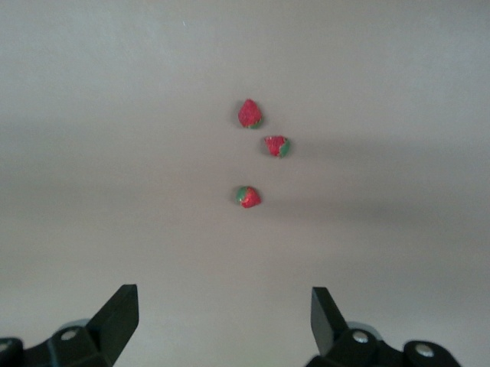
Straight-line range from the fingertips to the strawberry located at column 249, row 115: 29 cm.
